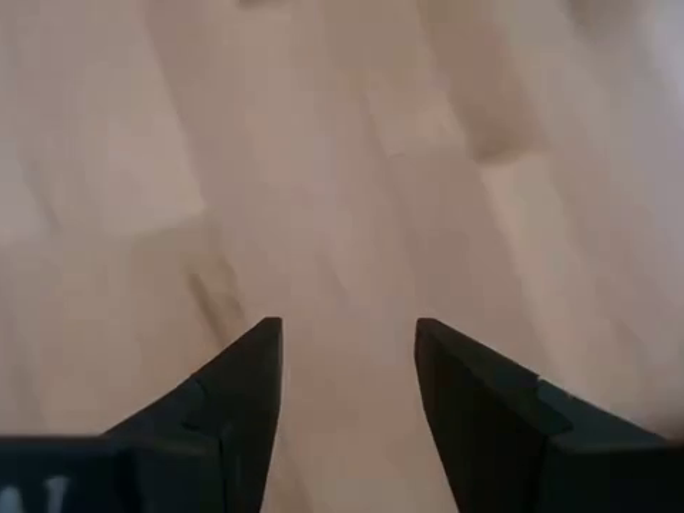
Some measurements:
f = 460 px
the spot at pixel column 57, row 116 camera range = 20.3 cm
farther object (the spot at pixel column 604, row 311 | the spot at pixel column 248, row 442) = the spot at pixel column 604, row 311
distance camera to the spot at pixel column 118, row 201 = 20.6 cm
